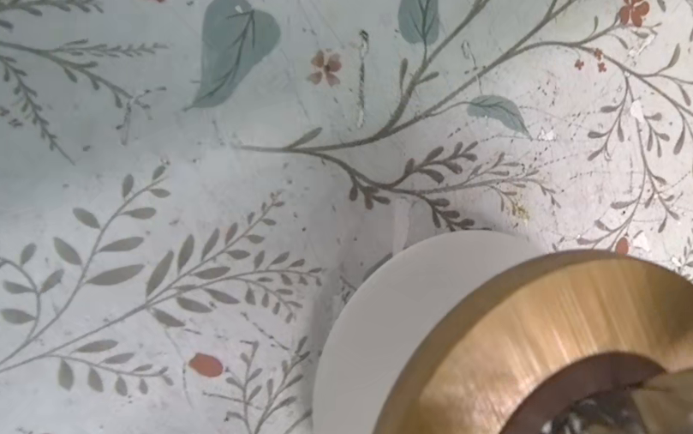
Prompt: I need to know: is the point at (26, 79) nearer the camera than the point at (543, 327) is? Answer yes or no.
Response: no

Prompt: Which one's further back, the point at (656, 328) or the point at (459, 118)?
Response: Probably the point at (459, 118).

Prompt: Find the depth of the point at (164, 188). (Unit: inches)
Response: I'd estimate 8 inches.

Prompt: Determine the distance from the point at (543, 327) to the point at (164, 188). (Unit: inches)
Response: About 5 inches, straight-line.

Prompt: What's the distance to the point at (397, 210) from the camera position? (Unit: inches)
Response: The depth is 8 inches.

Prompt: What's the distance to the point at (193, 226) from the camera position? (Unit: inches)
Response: Estimated at 8 inches.

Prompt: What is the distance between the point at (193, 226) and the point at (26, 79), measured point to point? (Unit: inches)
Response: I'd say 2 inches.

